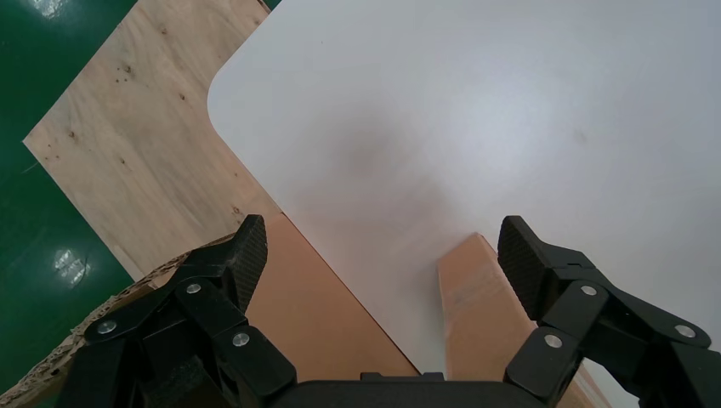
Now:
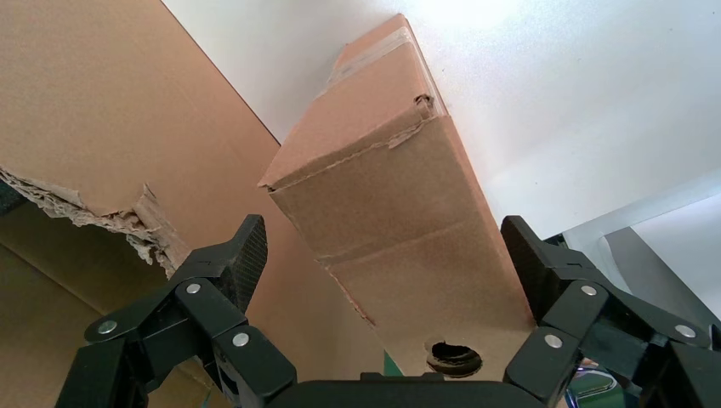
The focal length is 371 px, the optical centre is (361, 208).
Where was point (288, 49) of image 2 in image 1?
[412, 269]
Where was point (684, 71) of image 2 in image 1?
out of view
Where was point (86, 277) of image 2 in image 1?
out of view
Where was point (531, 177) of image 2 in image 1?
hidden
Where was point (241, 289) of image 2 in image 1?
on the gripper
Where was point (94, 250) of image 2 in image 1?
out of view
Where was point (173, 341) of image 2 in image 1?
on the gripper
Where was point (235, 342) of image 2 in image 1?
on the gripper
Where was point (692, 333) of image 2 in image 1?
on the gripper
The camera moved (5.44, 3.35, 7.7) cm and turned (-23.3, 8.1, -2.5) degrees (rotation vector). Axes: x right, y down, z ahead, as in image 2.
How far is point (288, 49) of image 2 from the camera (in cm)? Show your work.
Same point in image 1: (412, 269)
Lens distortion: small
With the camera's turn undone = (412, 269) rotated by (23.3, -8.1, 2.5) degrees = (360, 117)
Parallax in x = 360 - 288 = 72 px
Pixels from centre = 360 - 361 = -1 px
Depth = (focal length * move right - pixels from centre * move ahead) / parallax = (371 * 5.44 - (-1) * 7.7) / 72 = (2018.24 - (-7.7)) / 72 = 2025.94 / 72 = 28.1 cm
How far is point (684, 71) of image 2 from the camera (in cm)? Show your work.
Same point in image 1: out of view, so can't triangulate
Estimated depth: about 28.7 cm
